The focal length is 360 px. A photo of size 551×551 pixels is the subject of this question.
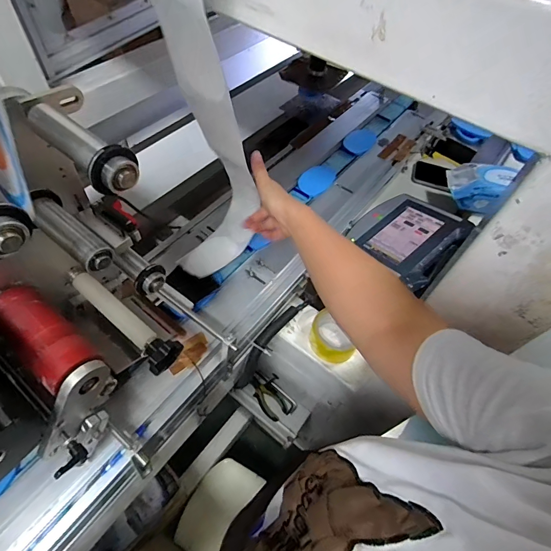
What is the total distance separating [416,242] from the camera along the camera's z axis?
70.9 cm

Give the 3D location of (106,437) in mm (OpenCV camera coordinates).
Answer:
(-233, 224, 499)

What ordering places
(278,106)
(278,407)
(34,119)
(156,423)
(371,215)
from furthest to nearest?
(278,106) → (278,407) → (371,215) → (156,423) → (34,119)

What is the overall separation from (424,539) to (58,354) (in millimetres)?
372

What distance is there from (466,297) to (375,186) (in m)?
0.527

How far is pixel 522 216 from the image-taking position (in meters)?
0.276

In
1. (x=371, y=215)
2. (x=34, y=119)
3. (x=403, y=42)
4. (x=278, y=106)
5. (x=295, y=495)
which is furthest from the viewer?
(x=278, y=106)

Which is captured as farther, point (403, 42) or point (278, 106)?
point (278, 106)

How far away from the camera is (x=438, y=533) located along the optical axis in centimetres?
20.6

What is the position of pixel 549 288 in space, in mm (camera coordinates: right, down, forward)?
(227, 10, 300)

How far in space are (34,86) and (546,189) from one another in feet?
3.455

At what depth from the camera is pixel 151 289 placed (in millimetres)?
431

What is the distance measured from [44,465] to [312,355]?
0.451 meters

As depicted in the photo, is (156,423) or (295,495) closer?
(295,495)

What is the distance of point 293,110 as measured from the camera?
1022 millimetres

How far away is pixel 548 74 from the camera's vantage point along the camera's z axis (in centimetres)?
21.7

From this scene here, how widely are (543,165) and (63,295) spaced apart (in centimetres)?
54.9

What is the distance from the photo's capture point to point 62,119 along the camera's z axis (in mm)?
315

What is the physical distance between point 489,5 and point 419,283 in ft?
1.617

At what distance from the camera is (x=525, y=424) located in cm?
22.0

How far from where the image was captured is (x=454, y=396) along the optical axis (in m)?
0.277

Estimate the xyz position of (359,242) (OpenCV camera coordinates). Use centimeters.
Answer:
(17.0, -6.6, 73.3)

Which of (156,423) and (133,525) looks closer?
(156,423)
